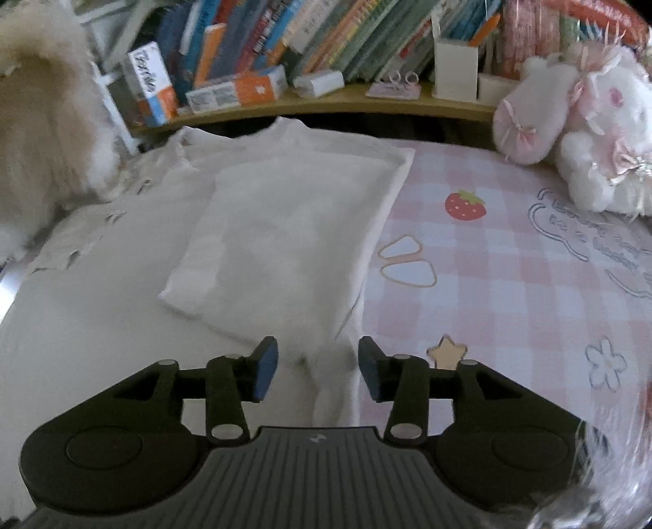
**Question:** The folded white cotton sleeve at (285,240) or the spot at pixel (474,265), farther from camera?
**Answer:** folded white cotton sleeve at (285,240)

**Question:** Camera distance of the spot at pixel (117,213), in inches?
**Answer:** 13.2

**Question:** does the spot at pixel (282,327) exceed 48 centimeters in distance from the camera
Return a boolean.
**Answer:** False

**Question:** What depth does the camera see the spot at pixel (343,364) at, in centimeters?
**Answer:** 16.7

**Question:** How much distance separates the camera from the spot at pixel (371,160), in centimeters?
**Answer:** 28.0

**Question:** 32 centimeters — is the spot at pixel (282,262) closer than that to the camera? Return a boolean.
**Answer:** True

